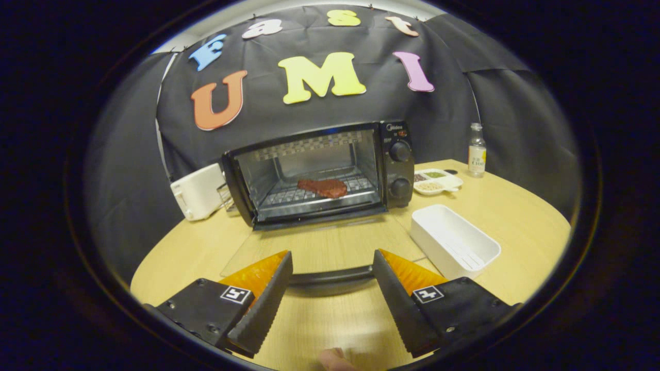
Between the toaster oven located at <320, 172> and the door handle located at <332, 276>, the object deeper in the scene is the toaster oven.
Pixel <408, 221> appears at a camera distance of 30 centimeters.
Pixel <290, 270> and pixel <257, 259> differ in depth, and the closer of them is pixel <290, 270>.
